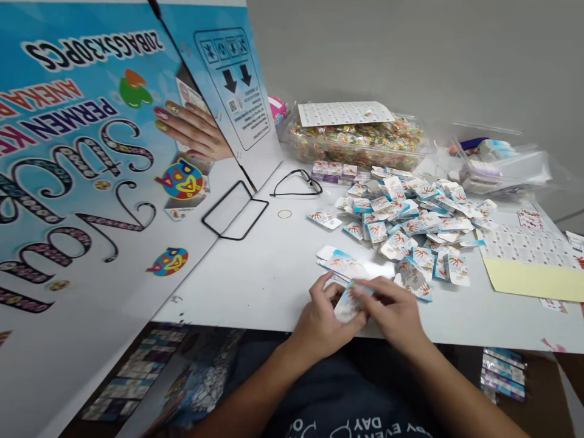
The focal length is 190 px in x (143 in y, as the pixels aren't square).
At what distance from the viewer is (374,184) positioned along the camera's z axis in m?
0.440

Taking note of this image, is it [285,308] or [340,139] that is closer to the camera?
[285,308]

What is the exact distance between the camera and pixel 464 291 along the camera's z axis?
311mm

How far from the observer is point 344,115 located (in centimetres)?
53.8

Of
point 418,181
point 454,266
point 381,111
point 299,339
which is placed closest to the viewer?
point 299,339

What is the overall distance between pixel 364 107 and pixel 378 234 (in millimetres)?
528

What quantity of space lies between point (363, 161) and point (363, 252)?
0.377 metres

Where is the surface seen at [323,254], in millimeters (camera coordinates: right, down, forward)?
(70, 100, 410)

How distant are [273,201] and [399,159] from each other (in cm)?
39.7

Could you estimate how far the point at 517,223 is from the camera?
15.59 inches

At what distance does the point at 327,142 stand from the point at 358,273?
465 millimetres

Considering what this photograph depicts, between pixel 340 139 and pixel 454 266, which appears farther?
pixel 340 139

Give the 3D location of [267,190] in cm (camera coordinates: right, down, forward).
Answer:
(-5.6, -10.2, 56.3)

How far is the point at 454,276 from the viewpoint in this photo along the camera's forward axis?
0.306 meters

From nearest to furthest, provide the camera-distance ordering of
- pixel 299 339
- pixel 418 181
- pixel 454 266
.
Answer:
1. pixel 299 339
2. pixel 454 266
3. pixel 418 181

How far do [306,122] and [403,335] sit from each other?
648mm

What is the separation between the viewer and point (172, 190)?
1.102ft

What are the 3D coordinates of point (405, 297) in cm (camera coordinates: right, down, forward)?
(15.6, 14.8, 23.5)

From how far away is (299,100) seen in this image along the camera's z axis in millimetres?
713

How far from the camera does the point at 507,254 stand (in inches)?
13.58

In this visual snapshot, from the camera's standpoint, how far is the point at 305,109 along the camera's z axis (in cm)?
60.2

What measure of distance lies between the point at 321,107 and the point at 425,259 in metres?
0.662

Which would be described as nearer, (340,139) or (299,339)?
(299,339)
